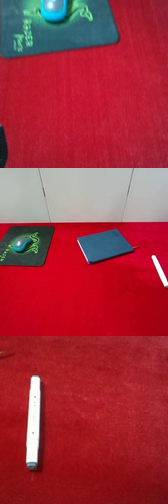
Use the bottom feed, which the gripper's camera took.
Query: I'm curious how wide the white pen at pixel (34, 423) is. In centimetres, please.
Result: Maybe 1.9 cm.
